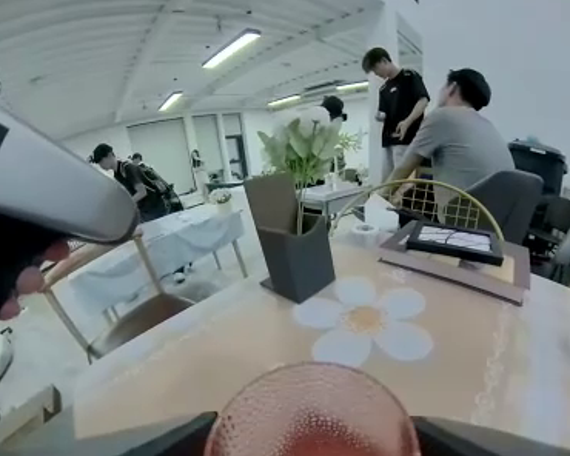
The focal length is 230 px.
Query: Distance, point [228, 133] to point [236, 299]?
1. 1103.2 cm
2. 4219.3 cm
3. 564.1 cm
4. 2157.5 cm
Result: 3
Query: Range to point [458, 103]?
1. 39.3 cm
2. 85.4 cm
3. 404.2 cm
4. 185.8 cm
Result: 2
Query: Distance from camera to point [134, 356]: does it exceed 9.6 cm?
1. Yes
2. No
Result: 1
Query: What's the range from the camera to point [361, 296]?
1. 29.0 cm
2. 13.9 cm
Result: 1
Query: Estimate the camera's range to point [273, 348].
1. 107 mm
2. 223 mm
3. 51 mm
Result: 2
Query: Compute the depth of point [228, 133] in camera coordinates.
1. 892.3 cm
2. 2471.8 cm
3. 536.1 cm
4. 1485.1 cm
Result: 3
